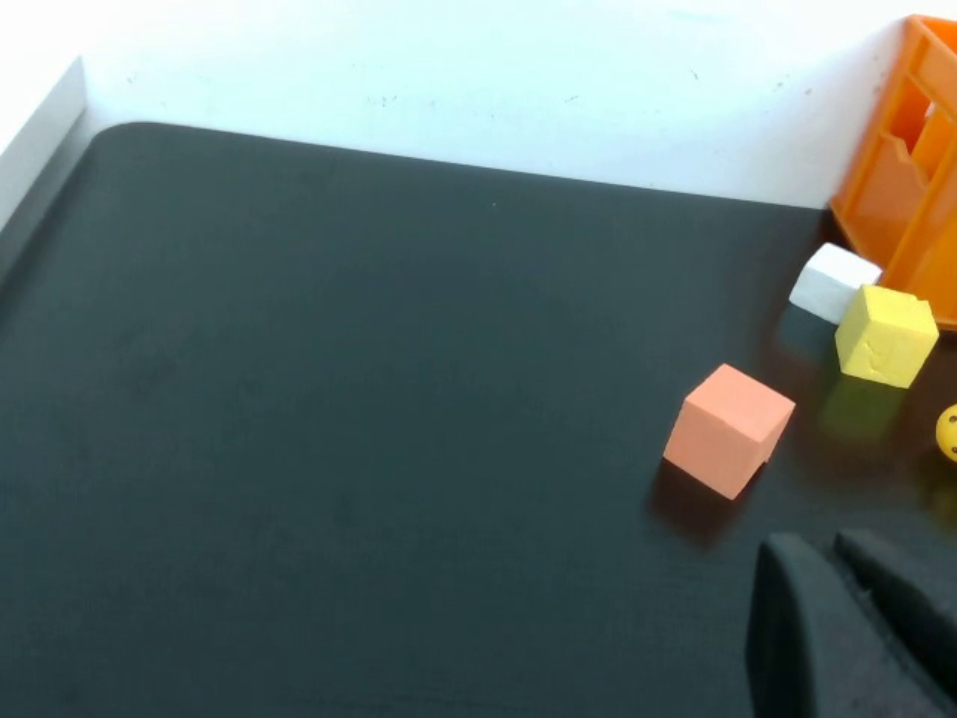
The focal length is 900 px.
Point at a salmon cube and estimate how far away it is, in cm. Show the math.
Location: (727, 428)
Endpoints: (697, 479), (755, 380)
Apparent size = √((755 − 697)² + (479 − 380)²) = 115 px
Actual size ≈ 5.2 cm
Depth = focal length × actual size ÷ apparent size = 900 × 5.2 ÷ 115 = 40.7 cm
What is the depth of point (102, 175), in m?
0.54
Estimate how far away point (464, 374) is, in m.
0.44
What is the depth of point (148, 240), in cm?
49.2
